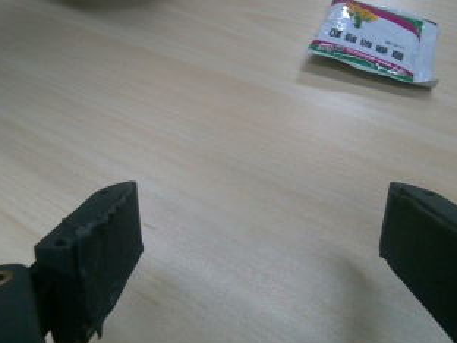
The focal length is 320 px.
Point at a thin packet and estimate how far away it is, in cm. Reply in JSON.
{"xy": [378, 38], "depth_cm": 18.1}
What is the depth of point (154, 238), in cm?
11.9
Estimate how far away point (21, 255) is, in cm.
11.4
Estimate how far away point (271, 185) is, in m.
0.133
